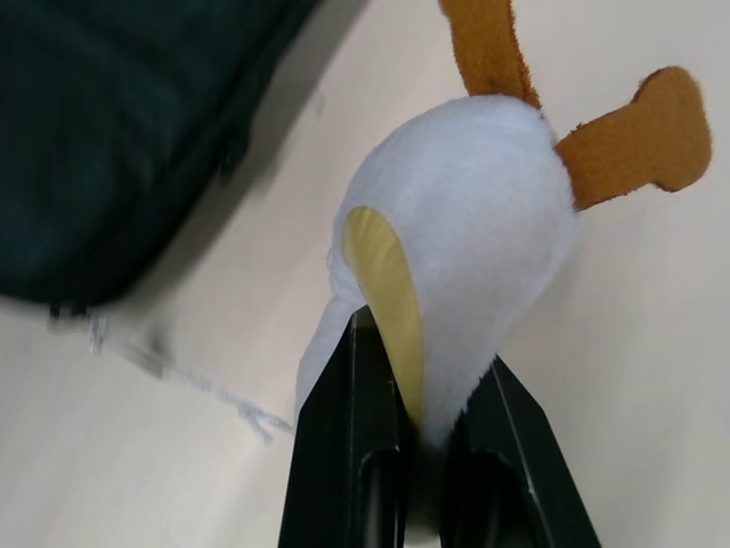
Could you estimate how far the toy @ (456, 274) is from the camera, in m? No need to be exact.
0.06 m

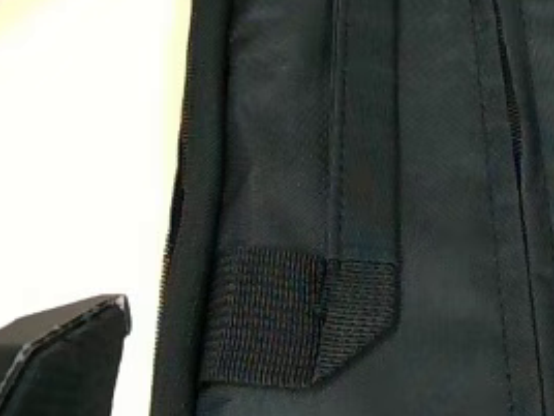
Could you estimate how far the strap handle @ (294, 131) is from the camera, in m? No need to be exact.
0.22 m

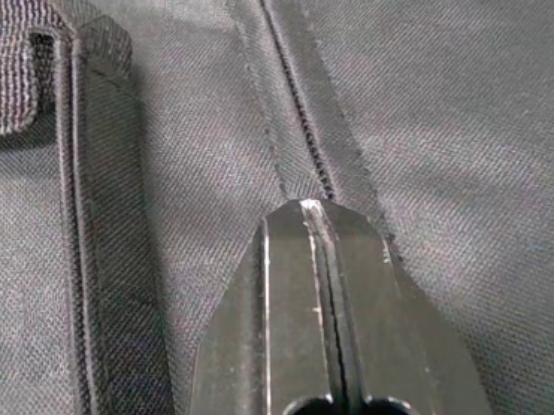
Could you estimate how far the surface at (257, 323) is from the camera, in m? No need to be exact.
0.07 m

